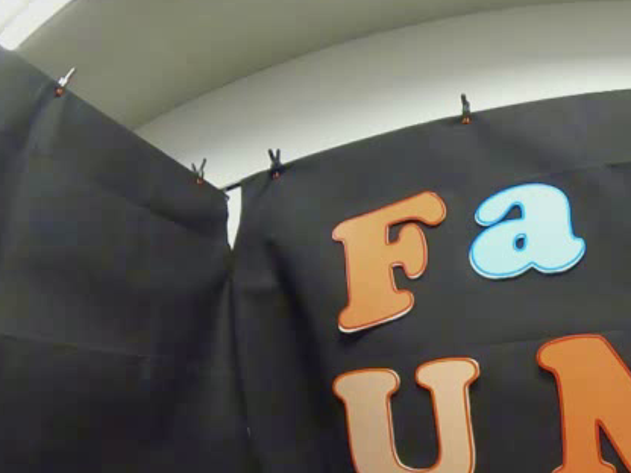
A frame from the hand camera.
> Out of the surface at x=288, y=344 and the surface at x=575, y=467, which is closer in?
the surface at x=575, y=467
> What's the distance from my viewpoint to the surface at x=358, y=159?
1344 millimetres
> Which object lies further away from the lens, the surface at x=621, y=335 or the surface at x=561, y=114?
the surface at x=561, y=114
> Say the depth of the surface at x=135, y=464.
764 millimetres
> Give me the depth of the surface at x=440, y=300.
937 millimetres
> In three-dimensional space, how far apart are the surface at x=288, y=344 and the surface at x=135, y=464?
482 millimetres
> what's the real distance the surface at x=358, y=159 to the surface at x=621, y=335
877 millimetres
